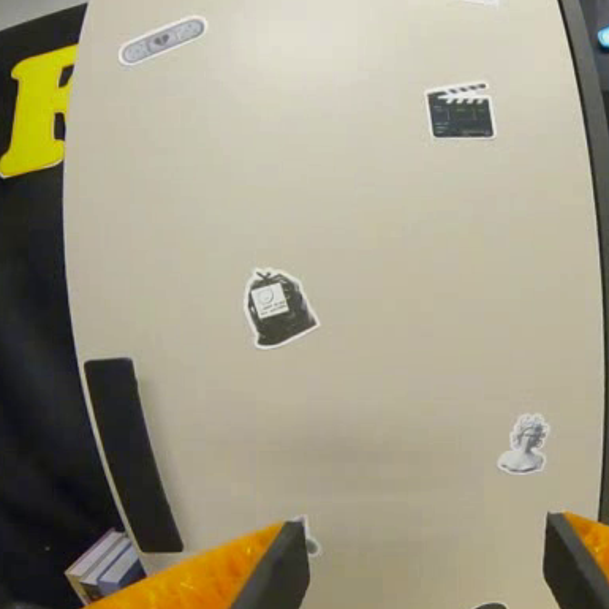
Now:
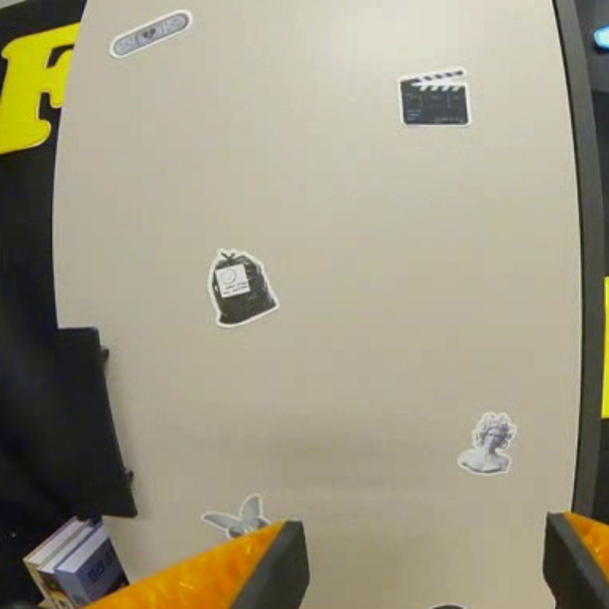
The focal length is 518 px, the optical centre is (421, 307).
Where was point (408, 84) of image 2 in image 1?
[435, 97]
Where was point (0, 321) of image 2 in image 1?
[25, 342]
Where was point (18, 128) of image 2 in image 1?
[33, 149]
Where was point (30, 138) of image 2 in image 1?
[47, 158]
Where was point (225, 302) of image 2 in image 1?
[263, 323]
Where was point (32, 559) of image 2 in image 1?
[73, 571]
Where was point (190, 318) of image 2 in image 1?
[238, 333]
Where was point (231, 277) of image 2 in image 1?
[268, 297]
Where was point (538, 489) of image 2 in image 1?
[568, 485]
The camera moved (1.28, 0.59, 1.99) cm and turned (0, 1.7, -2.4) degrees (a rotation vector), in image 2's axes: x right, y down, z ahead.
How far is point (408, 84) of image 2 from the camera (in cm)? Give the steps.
In image 1: (435, 97)
Lens distortion: too large to triangulate
Estimated depth: about 29.2 cm
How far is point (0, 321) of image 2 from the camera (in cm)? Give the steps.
In image 1: (25, 342)
Lens distortion: too large to triangulate
Estimated depth: about 66.7 cm
